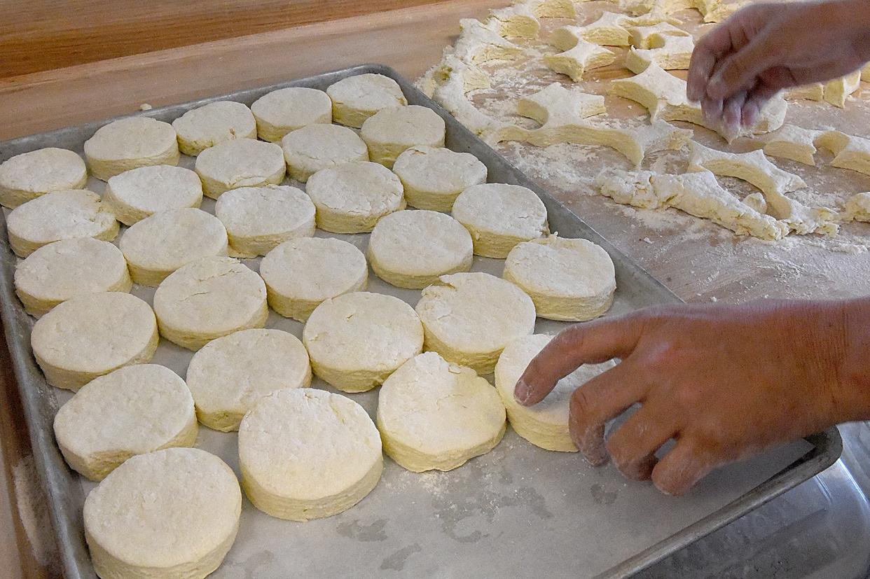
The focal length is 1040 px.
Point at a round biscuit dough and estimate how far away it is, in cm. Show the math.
Location: (123, 418)
Edges: (57, 444), (190, 392)
Size in the image = √((190 - 57)² + (444 - 392)²) = 143 px
True size ≈ 7.3 cm
Distance = focal length × true size / size in the image = 1040 × 7.3 / 143 = 53.1 cm
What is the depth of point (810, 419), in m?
0.466
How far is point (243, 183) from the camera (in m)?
0.703
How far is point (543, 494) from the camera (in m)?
0.523
